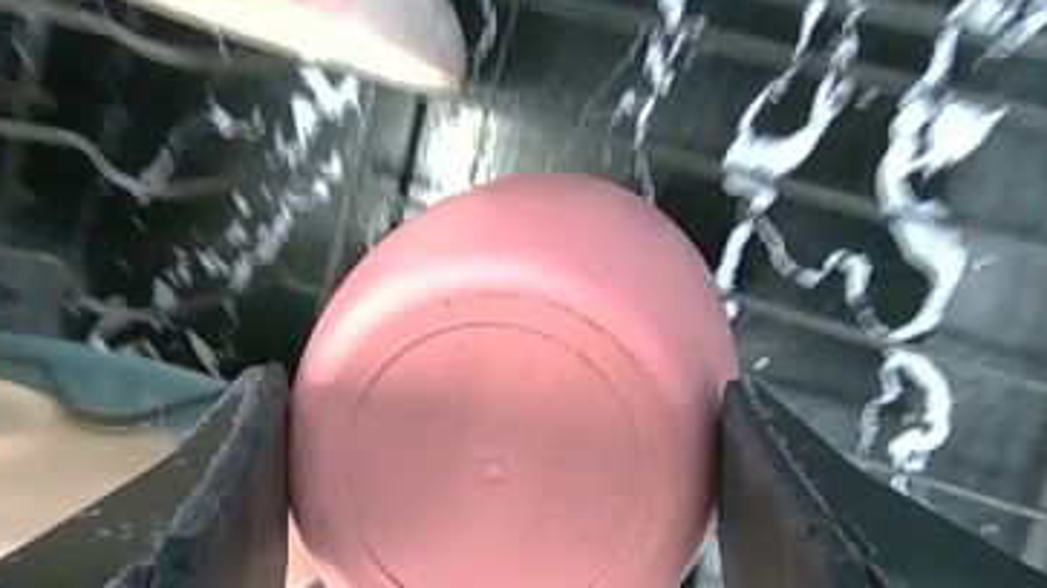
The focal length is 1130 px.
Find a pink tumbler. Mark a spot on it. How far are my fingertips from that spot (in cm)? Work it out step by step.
Where the fingertips would meet: pixel (517, 402), depth ≈ 14.9 cm
Pink tumbler: pixel (503, 445), depth ≈ 14.1 cm
Forward = object depth - fingertip depth = 14.1 - 14.9 = -0.8 cm
Right of the fingertips ≈ -0.2 cm
Down from the fingertips ≈ 0.4 cm
Distance = sqrt(forward^2 + right^2 + down^2) = sqrt((-0.8)^2 + (-0.2)^2 + 0.4^2) = 0.9 cm
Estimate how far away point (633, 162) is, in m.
0.305
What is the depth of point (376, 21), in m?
0.182
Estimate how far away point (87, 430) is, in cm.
24.8
